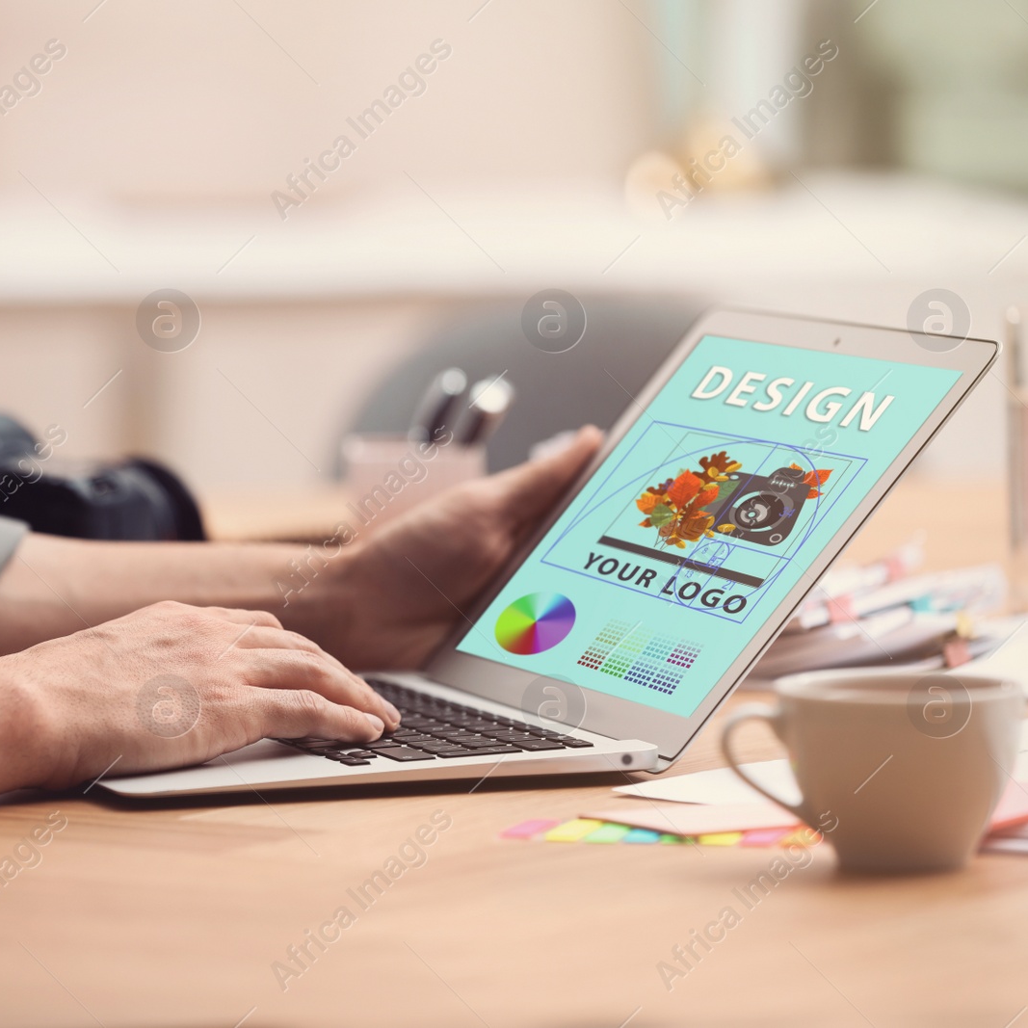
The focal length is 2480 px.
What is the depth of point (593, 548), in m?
1.244
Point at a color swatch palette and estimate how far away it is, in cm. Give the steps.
Position in the image: (654, 839)
Edges: (504, 832), (821, 839)
Apparent span = √((821 - 504)² + (839 - 832)²) = 317 px
Real span ≈ 12.9 cm
Depth = focal length · real span / apparent span = 2480 · 12.9 / 317 = 100.9 cm
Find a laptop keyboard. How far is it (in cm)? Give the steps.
Position in the image: (437, 734)
Edges: (276, 740), (585, 740)
Apparent span = 585 - 276 = 309 px
Real span ≈ 13.9 cm
Depth = focal length · real span / apparent span = 2480 · 13.9 / 309 = 111.6 cm
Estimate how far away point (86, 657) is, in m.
1.089
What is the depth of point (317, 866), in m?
0.971
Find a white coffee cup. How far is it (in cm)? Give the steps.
Position in the image: (893, 760)
Edges: (721, 742), (1011, 773)
Apparent span = √((1011 - 721)² + (773 - 742)²) = 292 px
Real span ≈ 11.1 cm
Depth = focal length · real span / apparent span = 2480 · 11.1 / 292 = 94.3 cm
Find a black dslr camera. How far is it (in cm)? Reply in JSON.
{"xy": [27, 485], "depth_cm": 153.4}
